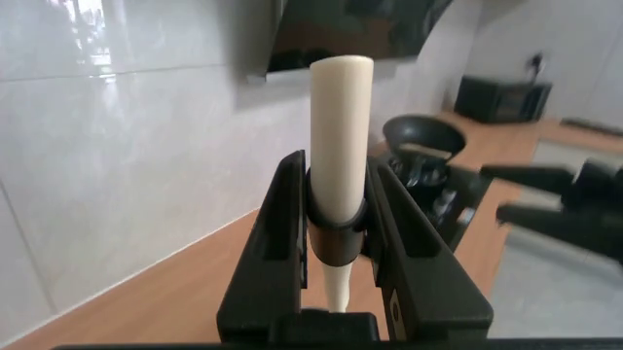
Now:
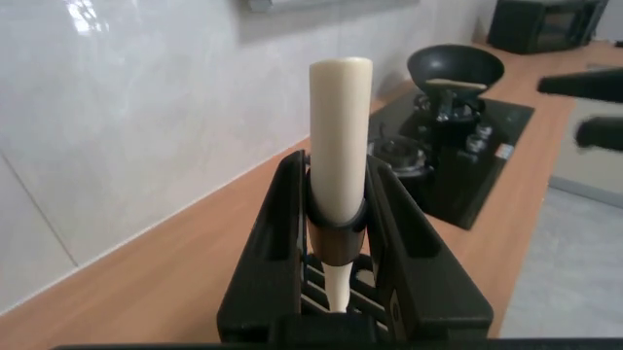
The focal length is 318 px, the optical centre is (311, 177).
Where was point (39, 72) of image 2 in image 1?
[57, 132]
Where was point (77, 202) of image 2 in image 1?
[68, 249]
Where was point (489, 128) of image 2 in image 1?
[454, 192]
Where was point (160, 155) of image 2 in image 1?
[152, 206]
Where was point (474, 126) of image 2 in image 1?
[441, 190]
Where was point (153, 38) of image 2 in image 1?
[160, 104]
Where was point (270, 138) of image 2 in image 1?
[255, 192]
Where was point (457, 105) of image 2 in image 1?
[426, 169]
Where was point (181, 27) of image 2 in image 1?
[185, 95]
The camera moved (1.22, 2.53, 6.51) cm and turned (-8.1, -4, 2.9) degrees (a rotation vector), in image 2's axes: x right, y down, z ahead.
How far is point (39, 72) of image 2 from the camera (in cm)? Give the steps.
In image 1: (57, 132)
Lens distortion: small
With the camera's turn undone = (57, 132) rotated by (8.1, 4, -2.9) degrees = (82, 101)
Parallax in x = 82 - 39 = 43 px
Pixels from centre = 82 - 311 = -229 px
Depth = (focal length * move right - pixels from centre * move ahead) / parallax = (318 * 1.22 - (-229) * 6.51) / 43 = (387.96 - (-1490.79)) / 43 = 1878.75 / 43 = 43.7 cm
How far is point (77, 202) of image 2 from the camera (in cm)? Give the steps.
In image 1: (68, 249)
Lens distortion: small
With the camera's turn undone = (68, 249) rotated by (8.1, 4, -2.9) degrees = (109, 211)
Parallax in x = 109 - 77 = 32 px
Pixels from centre = 109 - 311 = -202 px
Depth = (focal length * move right - pixels from centre * move ahead) / parallax = (318 * 1.22 - (-202) * 6.51) / 32 = (387.96 - (-1315.02)) / 32 = 1702.98 / 32 = 53.2 cm
